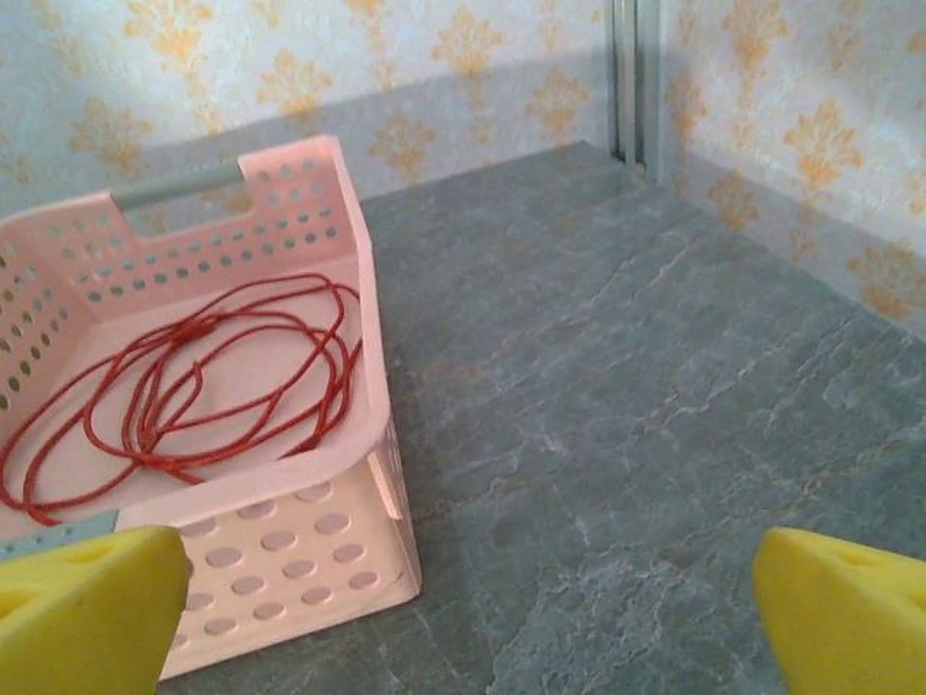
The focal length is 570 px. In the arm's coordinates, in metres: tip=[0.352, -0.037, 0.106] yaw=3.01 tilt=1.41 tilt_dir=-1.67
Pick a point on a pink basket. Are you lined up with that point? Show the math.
Pink basket: pixel (291, 558)
Where the gripper would land if it went straight down: below the picture
Gap right in the picture: about -0.056 m
Gap up in the picture: about 0.034 m
Picture right, in the arm's axes = (cos(yaw), sin(yaw)) = (cos(3.01), sin(3.01)) = (-0.991, 0.131)
Picture up, in the arm's axes = (-sin(yaw), cos(yaw)) = (-0.131, -0.991)
Move = gap right * picture right + gap up * picture up = -0.056 * (-0.991, 0.131) + 0.034 * (-0.131, -0.991) = (0.051, -0.041) m
Goal = tip + move = (0.352, -0.037) + (0.051, -0.041) = (0.403, -0.078) m
Distance to move = sqrt(0.051^2 + (-0.041)^2) = 0.065 m
Lined up (within 0.02 m)? 0.065 >= 0.02, so no
